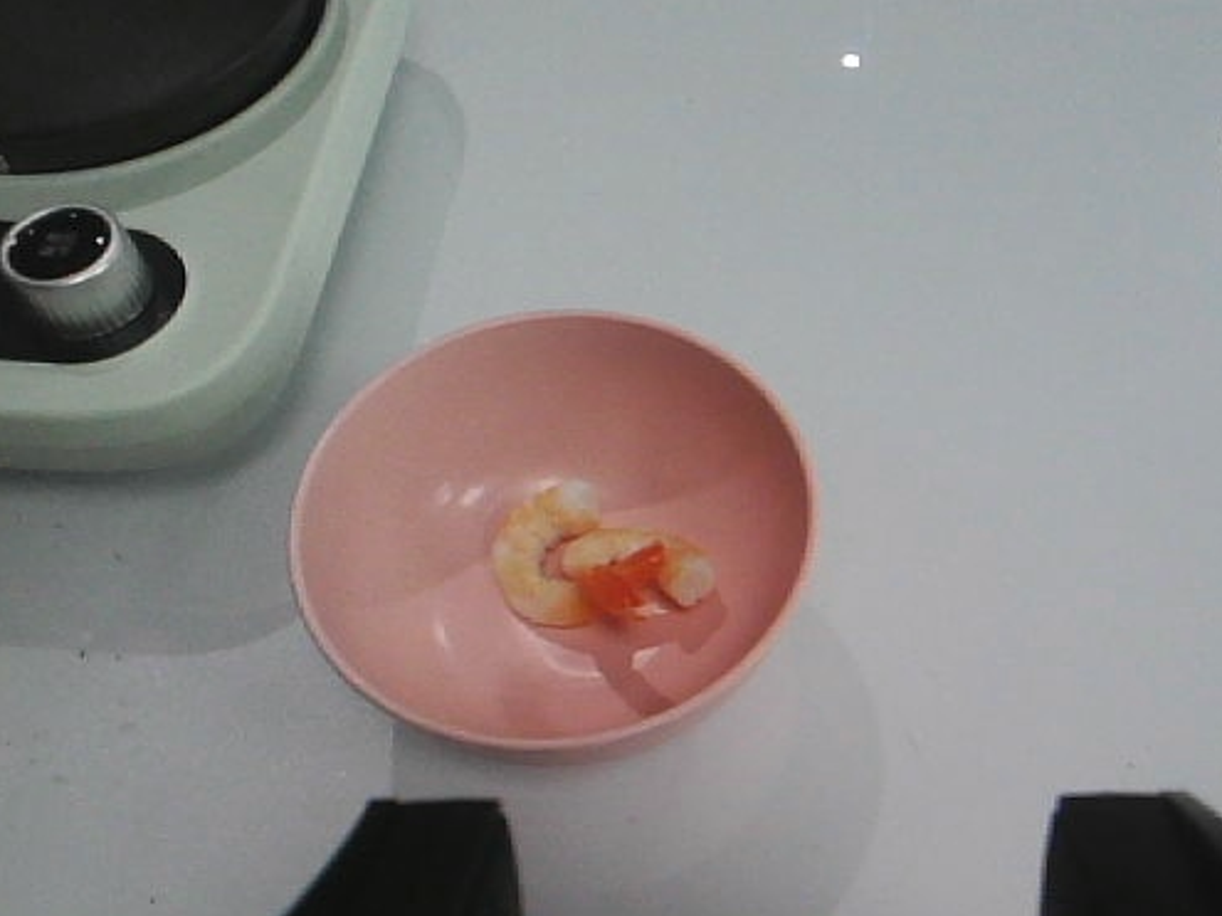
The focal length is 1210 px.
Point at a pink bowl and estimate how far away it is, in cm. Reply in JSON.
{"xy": [620, 403], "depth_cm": 35.8}
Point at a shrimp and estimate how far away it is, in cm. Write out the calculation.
Position in the image: (566, 512)
Edges: (540, 623), (548, 487)
Span in pixels = √((548 - 540)² + (623 - 487)²) = 136 px
Real span ≈ 4.1 cm
Distance from the camera = focal length · real span / span in pixels = 1210 · 4.1 / 136 = 36.5 cm
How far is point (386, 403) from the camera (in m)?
0.334
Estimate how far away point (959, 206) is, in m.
0.458
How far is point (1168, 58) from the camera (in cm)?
50.7
